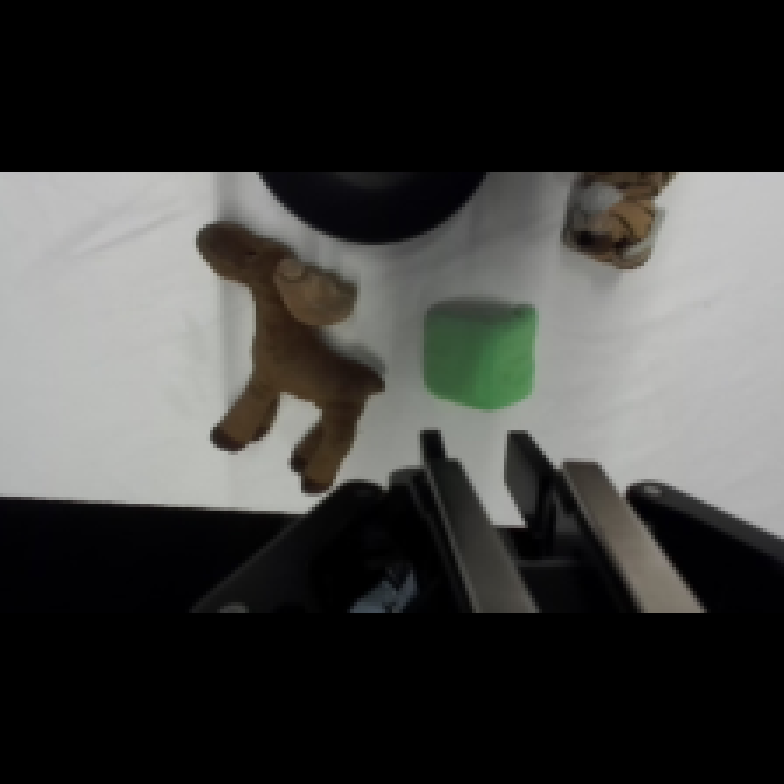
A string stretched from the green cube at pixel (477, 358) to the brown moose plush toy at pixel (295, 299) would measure 15.2 cm.
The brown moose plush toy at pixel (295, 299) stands 6.4 cm high.
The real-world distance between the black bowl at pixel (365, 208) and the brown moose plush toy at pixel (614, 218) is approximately 18.2 cm.
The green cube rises 4.3 cm from the table.
